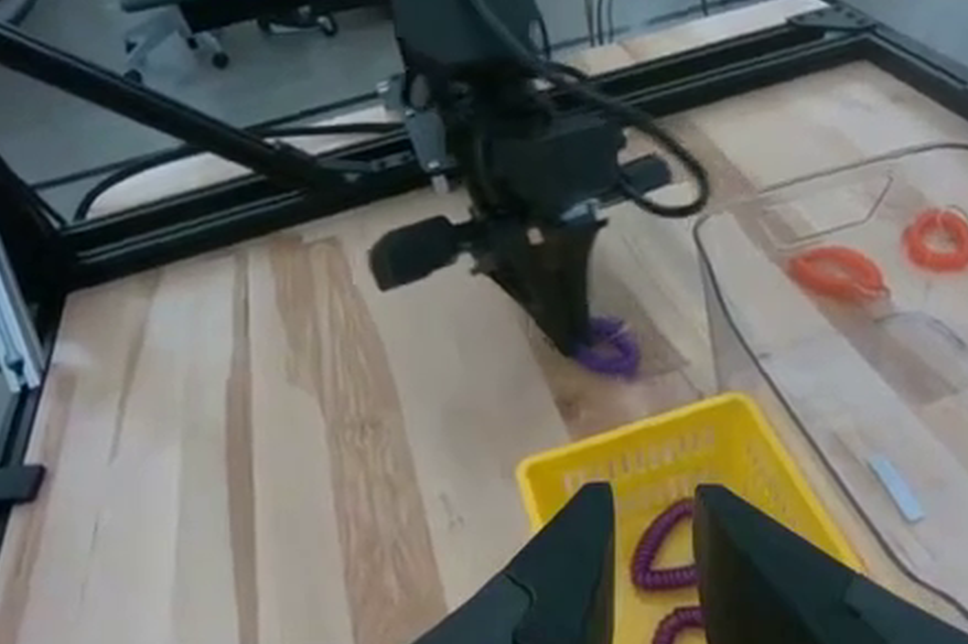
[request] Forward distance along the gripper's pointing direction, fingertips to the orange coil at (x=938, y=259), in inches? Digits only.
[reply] 14
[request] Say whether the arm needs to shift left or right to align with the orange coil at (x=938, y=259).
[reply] right
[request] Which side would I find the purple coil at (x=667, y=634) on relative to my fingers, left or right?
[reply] right
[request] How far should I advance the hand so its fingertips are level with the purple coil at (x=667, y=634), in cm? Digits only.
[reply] 16
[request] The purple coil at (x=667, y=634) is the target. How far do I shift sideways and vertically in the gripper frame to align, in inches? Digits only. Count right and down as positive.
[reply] 1, 6
